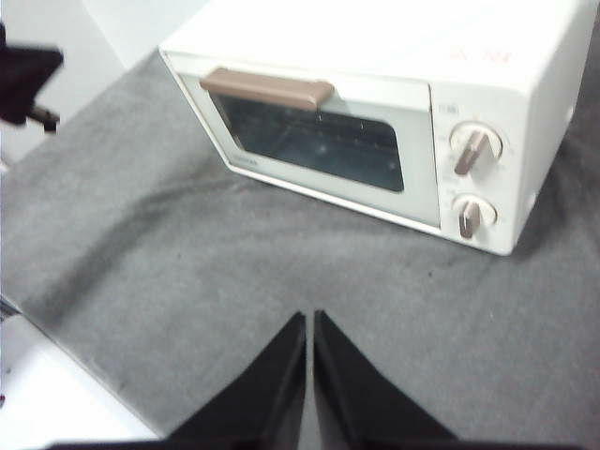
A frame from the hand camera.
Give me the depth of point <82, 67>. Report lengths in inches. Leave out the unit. 57.2
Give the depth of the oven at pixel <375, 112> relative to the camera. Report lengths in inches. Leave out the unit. 13.3
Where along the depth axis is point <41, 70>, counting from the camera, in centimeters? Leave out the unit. 37.1
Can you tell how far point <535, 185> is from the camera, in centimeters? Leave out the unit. 37.4
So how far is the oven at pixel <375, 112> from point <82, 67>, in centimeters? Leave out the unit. 145.4
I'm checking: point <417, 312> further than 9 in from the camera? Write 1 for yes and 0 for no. 1
